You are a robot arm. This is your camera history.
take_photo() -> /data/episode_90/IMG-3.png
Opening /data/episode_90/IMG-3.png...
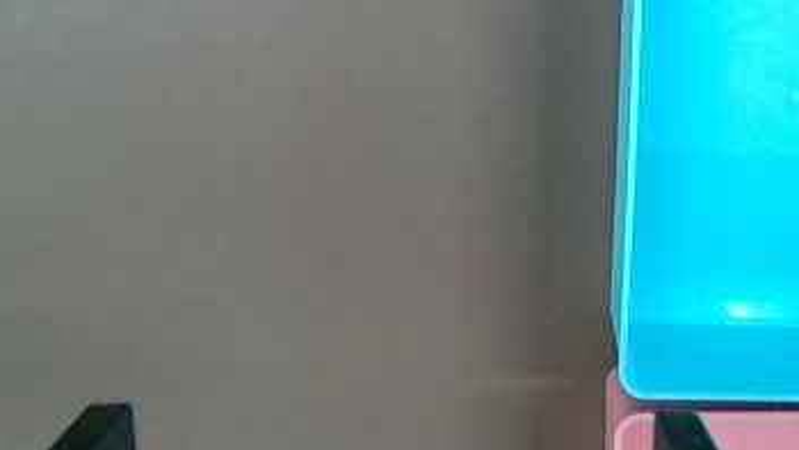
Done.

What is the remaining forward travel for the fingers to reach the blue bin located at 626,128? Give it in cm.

34.7

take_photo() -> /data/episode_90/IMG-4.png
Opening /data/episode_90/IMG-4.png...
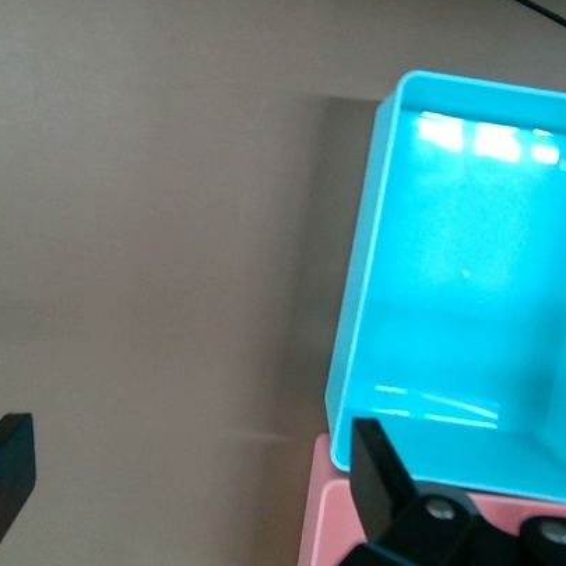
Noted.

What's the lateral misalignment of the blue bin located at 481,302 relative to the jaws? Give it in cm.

25.7 to the right

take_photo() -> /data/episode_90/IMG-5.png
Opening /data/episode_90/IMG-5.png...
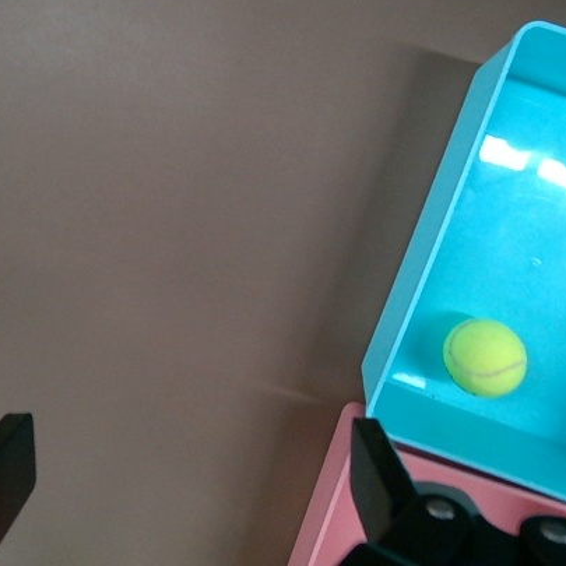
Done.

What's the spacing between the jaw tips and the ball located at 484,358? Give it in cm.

35.3

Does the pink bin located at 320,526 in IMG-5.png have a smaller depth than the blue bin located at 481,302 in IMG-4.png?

yes

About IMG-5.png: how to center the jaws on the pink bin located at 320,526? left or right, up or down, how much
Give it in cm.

8.3 to the right, then 20.2 down

